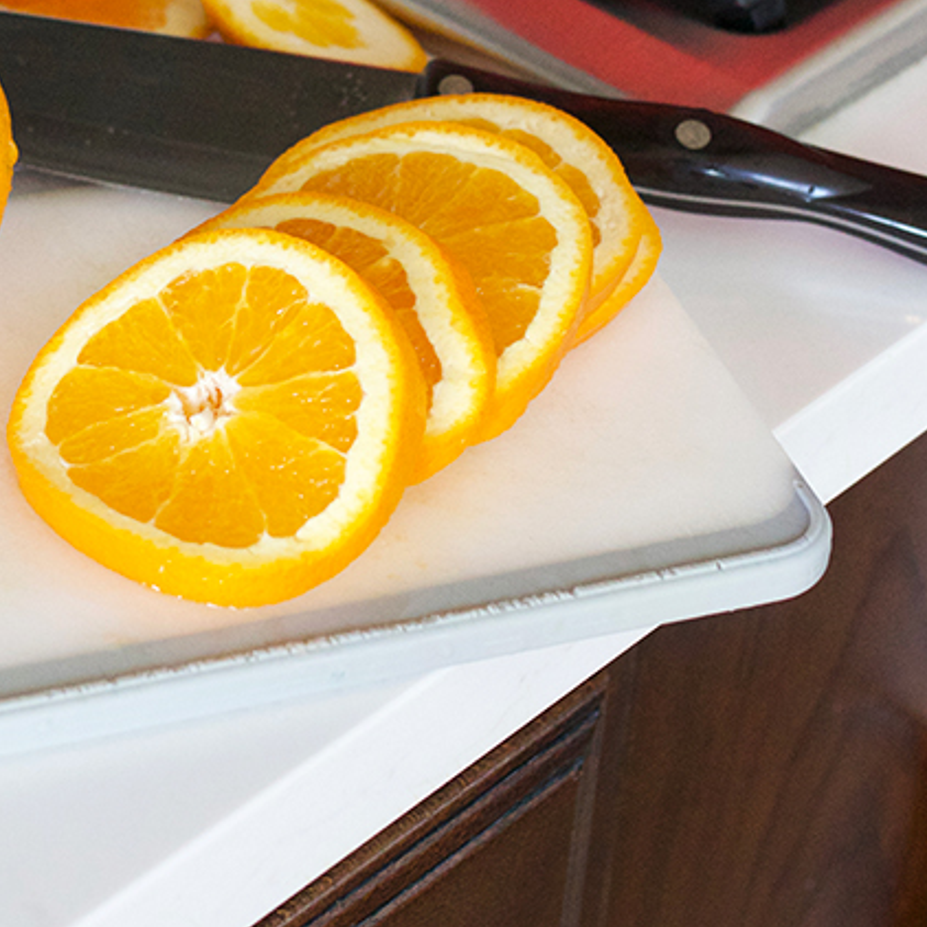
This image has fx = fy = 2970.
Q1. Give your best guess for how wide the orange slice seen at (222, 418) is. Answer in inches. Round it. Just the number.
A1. 3

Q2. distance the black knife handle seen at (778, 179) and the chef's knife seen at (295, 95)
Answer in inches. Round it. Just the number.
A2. 4

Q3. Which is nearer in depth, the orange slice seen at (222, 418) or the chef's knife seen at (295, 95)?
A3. orange slice

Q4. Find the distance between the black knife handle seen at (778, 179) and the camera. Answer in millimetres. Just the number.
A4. 604

